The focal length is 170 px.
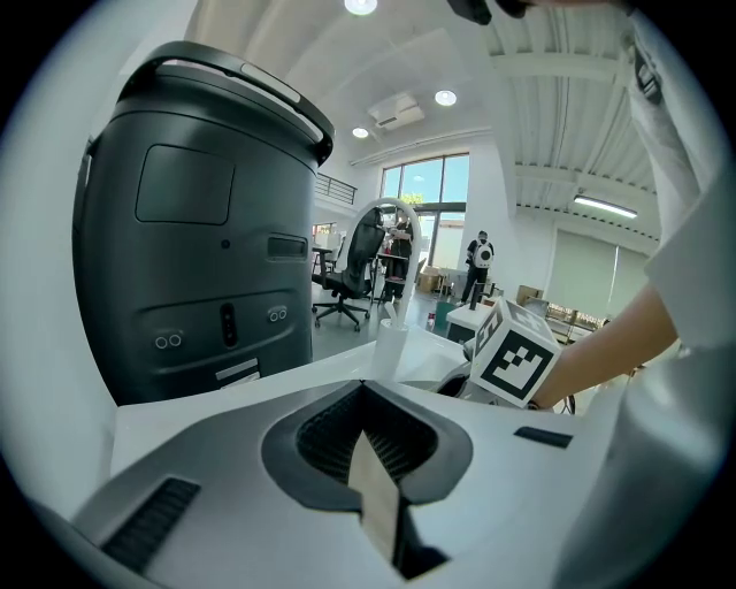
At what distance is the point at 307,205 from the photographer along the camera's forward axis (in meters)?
0.388

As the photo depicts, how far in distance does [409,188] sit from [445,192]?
1244 millimetres

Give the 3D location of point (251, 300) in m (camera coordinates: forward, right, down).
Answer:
(0.311, -0.224, 0.016)

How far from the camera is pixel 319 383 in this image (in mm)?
264

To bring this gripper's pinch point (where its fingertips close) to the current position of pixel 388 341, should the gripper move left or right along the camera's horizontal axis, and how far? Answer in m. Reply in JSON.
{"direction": "right", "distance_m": 0.035}

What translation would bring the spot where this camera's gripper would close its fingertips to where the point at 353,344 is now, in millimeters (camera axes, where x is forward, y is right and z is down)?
(1289, -91, 375)

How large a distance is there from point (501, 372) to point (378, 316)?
6.545 ft

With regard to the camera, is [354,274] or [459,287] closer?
[354,274]

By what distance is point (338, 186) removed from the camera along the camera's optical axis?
18.717 ft

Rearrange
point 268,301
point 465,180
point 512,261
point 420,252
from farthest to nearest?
point 465,180 → point 512,261 → point 268,301 → point 420,252

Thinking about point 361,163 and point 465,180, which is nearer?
point 465,180

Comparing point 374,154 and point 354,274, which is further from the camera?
point 374,154

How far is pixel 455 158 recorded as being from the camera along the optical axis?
382.3 cm

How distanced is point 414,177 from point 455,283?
365.1cm

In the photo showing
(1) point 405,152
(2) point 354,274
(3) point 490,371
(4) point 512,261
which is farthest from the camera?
(1) point 405,152

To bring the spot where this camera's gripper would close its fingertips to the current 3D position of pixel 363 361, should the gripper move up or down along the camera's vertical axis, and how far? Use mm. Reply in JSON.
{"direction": "down", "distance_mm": 88}

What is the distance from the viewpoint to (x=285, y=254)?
0.364 metres

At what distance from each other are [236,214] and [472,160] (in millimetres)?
5484

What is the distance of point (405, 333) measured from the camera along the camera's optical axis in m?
0.294

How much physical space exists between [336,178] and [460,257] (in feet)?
16.063

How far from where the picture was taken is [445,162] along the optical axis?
4.060 meters

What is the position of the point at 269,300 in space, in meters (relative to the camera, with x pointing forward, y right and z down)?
(0.350, -0.204, 0.017)

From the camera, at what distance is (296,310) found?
42.4 centimetres

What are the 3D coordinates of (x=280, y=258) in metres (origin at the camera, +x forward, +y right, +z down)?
(0.352, -0.181, -0.075)

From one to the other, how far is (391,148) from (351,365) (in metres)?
6.274

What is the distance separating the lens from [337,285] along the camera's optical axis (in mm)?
1524

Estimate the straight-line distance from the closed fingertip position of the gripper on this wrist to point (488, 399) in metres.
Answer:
0.127
